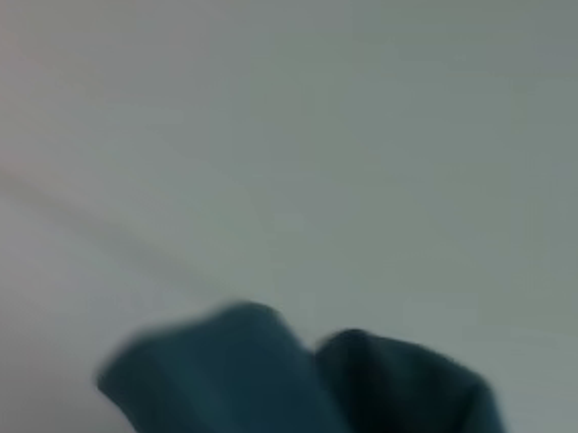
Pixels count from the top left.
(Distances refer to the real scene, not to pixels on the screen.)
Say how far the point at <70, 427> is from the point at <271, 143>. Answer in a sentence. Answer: They're about 0.145 m apart.
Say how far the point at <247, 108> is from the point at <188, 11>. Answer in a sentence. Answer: They're about 0.042 m apart.
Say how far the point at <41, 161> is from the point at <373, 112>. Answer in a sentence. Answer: They're about 0.156 m apart.
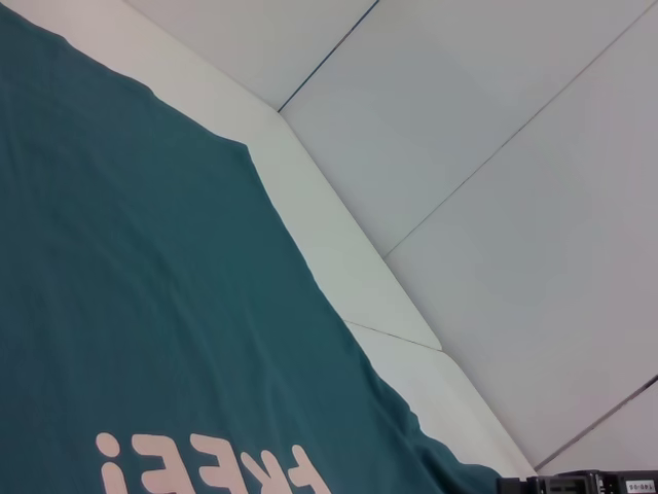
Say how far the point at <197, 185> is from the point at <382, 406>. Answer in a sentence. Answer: They're about 0.279 m apart.
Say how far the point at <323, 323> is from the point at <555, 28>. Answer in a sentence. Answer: They're about 0.599 m apart.
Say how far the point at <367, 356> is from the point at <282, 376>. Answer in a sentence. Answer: They're about 0.164 m apart.
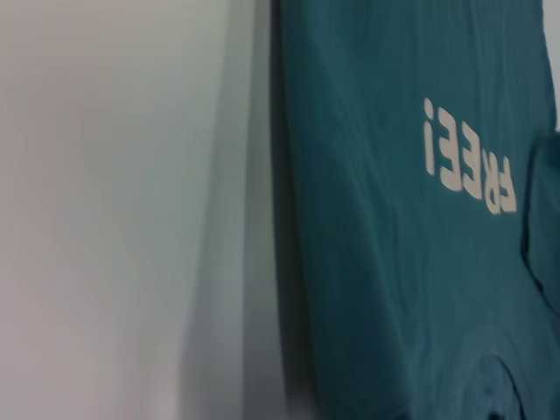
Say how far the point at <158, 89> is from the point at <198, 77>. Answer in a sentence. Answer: They're about 0.020 m apart.
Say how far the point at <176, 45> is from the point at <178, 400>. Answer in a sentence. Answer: They're about 0.118 m apart.
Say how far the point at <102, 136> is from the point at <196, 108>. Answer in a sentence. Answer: They're about 0.041 m apart.
